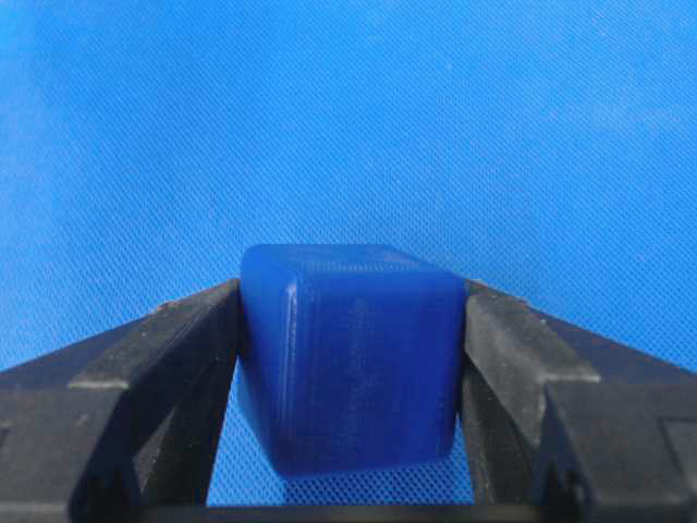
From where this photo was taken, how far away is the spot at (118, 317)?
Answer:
18.5 cm.
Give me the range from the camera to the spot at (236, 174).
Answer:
19.8 cm.
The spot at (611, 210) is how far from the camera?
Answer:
19.3 cm.
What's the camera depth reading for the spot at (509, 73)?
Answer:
20.9 cm.
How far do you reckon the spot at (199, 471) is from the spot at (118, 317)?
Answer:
6.8 cm.
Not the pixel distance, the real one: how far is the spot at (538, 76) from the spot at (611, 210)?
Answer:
4.6 cm.
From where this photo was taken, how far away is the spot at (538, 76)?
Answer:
20.8 cm.
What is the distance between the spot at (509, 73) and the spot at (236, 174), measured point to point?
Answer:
8.5 cm.
